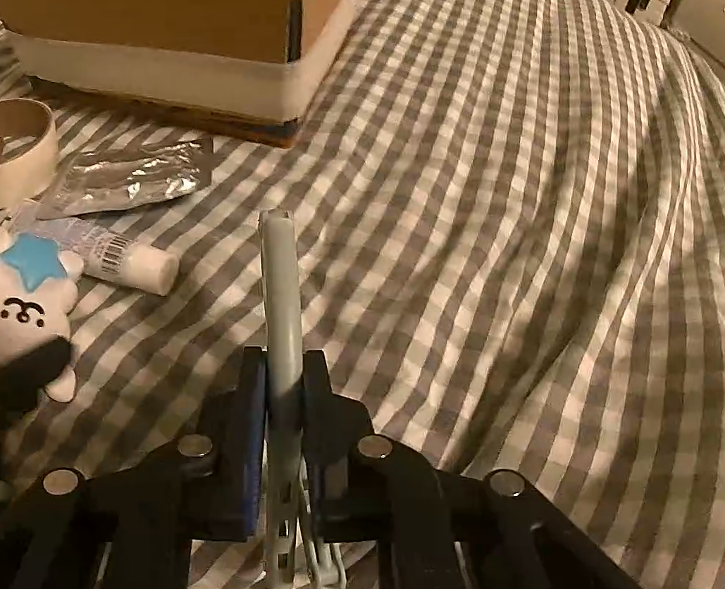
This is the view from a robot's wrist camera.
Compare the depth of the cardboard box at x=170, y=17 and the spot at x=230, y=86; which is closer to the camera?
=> The cardboard box at x=170, y=17.
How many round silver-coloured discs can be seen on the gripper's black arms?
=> Four
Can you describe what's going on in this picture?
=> A black gripper is holding a long, thin, pale grey object upright between its jaws above a rumpled checked cloth. On the left are a small white toy figure, a tube with a white cap, a shiny silvery packet and a roll of tape. A brown and white box sits at the back.
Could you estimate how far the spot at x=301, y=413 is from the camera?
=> ~9.8cm.
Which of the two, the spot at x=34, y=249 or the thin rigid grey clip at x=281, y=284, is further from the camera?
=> The spot at x=34, y=249.
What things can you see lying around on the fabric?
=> There's a box, a roll of tape, a silvery packet, a tube with a white cap and a white toy figure with a blue star.
